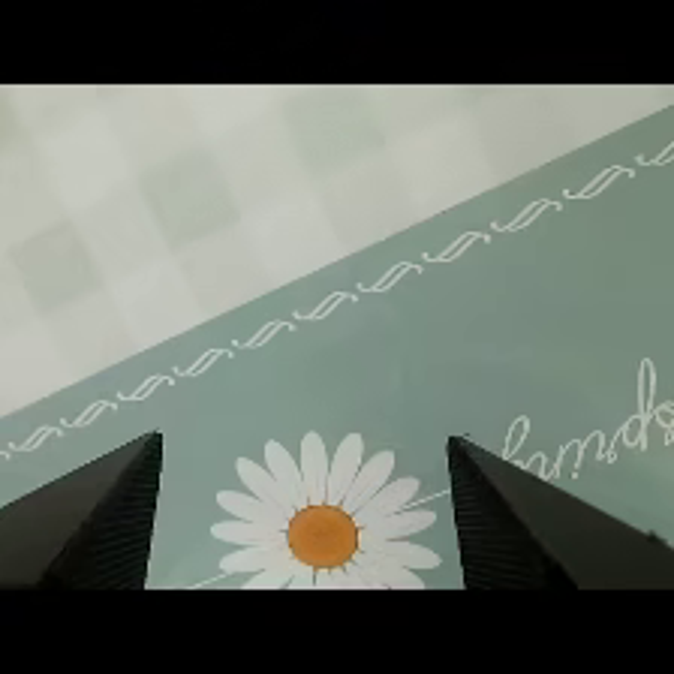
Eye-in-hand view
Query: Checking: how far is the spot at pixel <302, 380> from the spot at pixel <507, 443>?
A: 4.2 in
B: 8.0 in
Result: A
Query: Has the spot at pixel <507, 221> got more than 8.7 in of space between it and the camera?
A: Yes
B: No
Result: A
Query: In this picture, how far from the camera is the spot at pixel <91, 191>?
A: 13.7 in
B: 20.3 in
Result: A
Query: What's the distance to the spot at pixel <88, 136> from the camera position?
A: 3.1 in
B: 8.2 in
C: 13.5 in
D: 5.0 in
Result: C
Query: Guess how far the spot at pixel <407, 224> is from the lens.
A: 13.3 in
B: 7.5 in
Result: A
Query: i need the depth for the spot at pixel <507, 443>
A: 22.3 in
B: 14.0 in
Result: B
